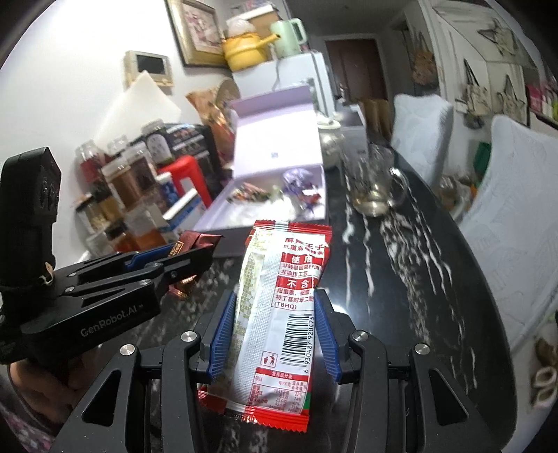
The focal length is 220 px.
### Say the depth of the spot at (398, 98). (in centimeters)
Estimated at 70.6 cm.

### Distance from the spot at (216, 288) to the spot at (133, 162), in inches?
Straight line: 12.2 in.

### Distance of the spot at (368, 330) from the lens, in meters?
Estimated at 0.203 m.

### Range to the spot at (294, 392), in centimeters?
8.6 cm from the camera.

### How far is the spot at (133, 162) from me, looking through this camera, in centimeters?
Looks like 35.4 cm.

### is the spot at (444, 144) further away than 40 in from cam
no

